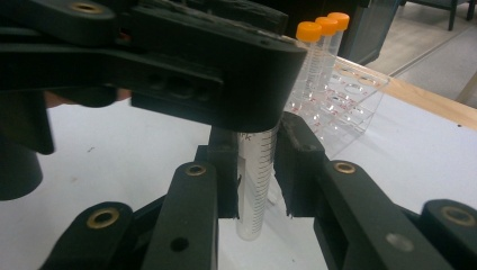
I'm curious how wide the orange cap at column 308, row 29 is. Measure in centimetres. The real width of the orange cap at column 308, row 29 is roughly 2.1 centimetres.
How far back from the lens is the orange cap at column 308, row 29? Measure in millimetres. Looking through the camera, the orange cap at column 308, row 29 is about 212 millimetres away.
